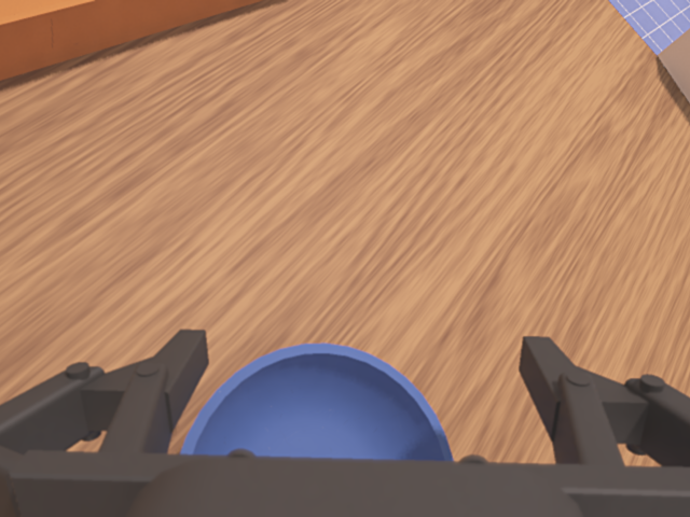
The bowl near (319,409) — depth? Report lengths in mm. Leave out the unit. 176
The surface at (261,125) — depth? Report lengths in mm. Leave out the unit. 215
The surface at (132,182) — depth? Report lengths in mm. Leave out the unit. 189
The surface at (658,26) — depth? Report lengths in mm. Leave out the unit. 343
The surface at (547,155) — depth? Report lengths in mm. Leave out the unit. 264
